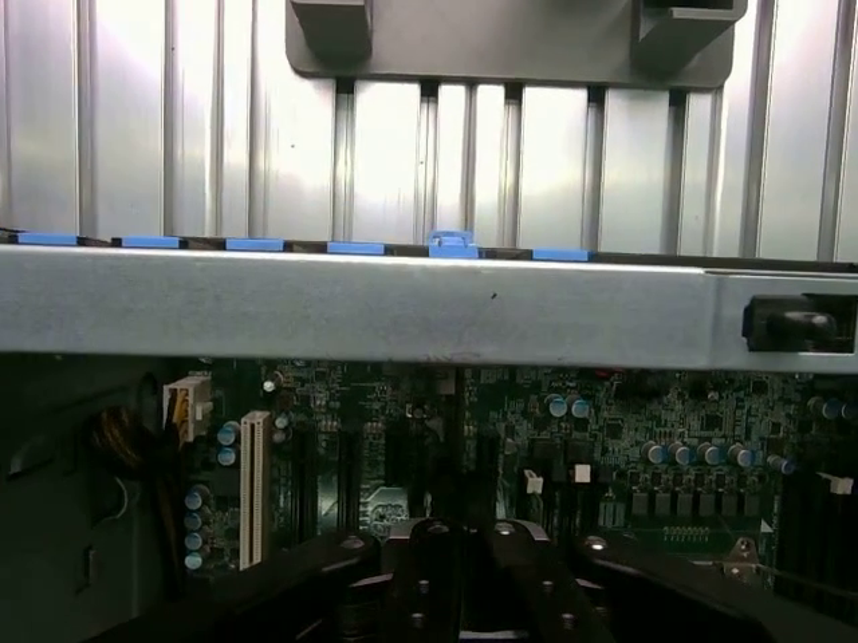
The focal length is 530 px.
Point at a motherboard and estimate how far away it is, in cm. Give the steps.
Pixel: (302, 449)
Edge pixels: (187, 470), (820, 456)
Apparent span = √((820 − 187)² + (470 − 456)²) = 633 px
Physical span ≈ 29.0 cm
Distance = focal length × physical span ÷ apparent span = 530 × 29.0 ÷ 633 = 24.3 cm
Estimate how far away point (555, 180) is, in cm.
25.3
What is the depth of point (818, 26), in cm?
25.3
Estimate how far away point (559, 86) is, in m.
0.251
